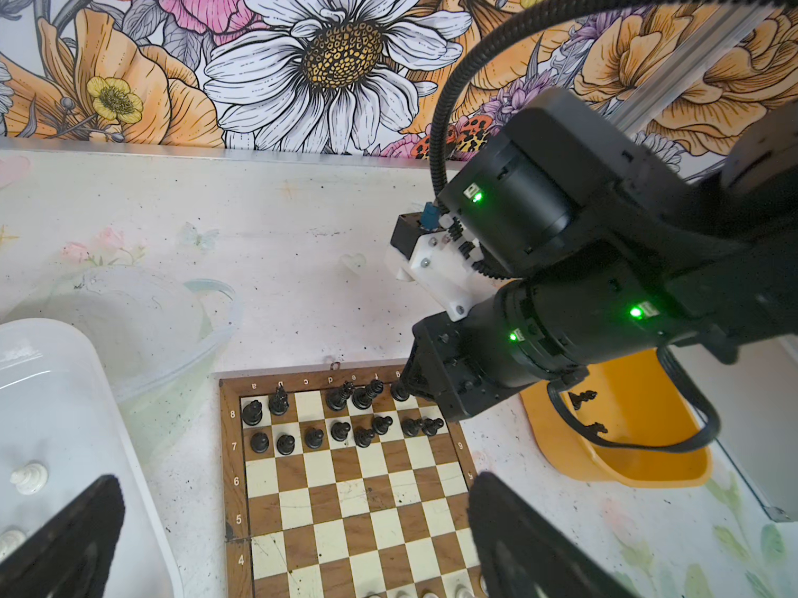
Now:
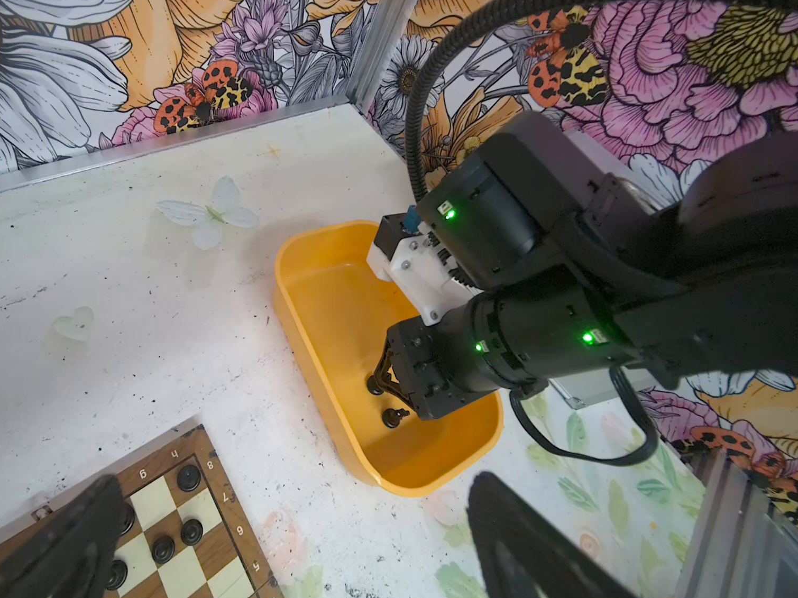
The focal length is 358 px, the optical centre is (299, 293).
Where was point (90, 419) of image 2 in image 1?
[360, 326]
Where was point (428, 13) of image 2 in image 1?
[677, 117]
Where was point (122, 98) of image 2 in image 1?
[407, 124]
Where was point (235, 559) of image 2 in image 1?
[455, 462]
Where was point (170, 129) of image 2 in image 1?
[419, 155]
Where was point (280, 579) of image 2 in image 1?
hidden
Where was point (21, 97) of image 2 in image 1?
[355, 107]
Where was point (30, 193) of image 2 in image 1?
[333, 170]
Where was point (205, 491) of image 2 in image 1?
[437, 406]
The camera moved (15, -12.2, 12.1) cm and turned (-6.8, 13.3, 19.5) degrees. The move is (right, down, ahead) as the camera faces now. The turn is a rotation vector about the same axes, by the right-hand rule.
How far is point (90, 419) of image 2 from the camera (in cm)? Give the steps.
In image 1: (360, 326)
Lens distortion: small
With the camera's turn undone = (360, 326) rotated by (6.8, -13.3, -19.5) degrees = (278, 276)
Disparity in x = 278 - 90 = 188 px
Pixels from centre = 278 - 299 = -21 px
Depth = (focal length * move right - pixels from centre * move ahead) / disparity = (358 * 15 - (-21) * 12.1) / 188 = (5370 - (-254.1)) / 188 = 5624.1 / 188 = 29.9 cm
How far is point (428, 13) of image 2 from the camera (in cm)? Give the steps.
In image 1: (677, 117)
Lens distortion: small, but non-square pixels can throw off triangulation
Estimated depth ~ 54.3 cm
